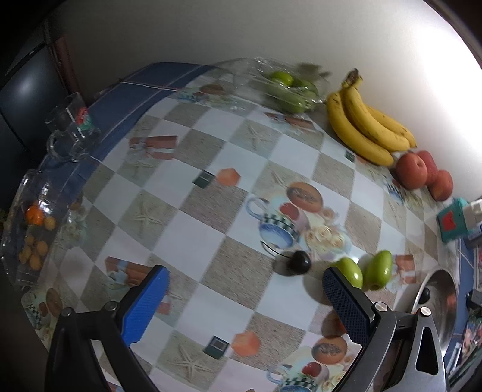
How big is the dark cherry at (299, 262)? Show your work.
Real span ≈ 2.7 cm
Edge pixels: (293, 274), (306, 252)
Apparent span = √((306 - 293)² + (274 - 252)²) = 26 px
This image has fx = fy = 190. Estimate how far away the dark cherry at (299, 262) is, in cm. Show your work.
Distance = focal length × real span / apparent span = 190 × 2.7 / 26 = 19.7 cm
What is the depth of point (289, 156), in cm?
25.6
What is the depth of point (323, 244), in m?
0.210
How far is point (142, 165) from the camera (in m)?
0.236
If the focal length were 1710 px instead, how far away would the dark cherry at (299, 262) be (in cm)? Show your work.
Distance = focal length × real span / apparent span = 1710 × 2.7 / 26 = 177.6 cm
